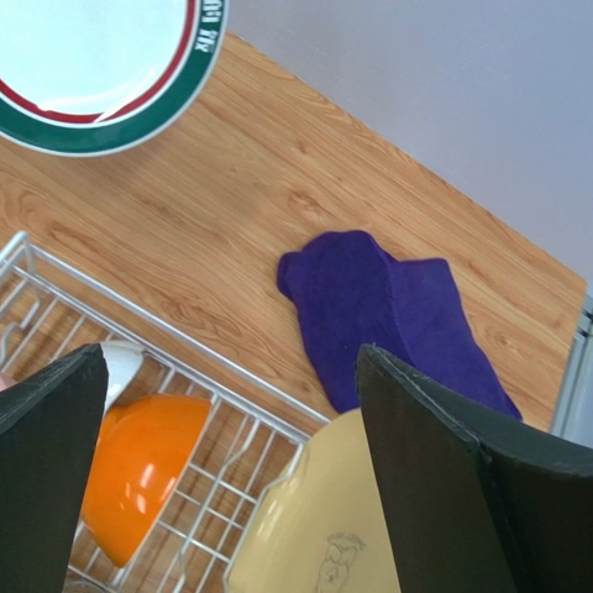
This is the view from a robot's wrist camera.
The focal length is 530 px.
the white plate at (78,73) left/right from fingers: 4.1in left.
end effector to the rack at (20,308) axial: 8.1in.
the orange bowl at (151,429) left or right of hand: Left.
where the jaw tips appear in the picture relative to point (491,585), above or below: Above.
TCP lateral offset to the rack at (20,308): 7.4in left.
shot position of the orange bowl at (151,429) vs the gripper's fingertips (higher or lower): Lower.
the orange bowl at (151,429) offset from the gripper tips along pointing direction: 2.4in.
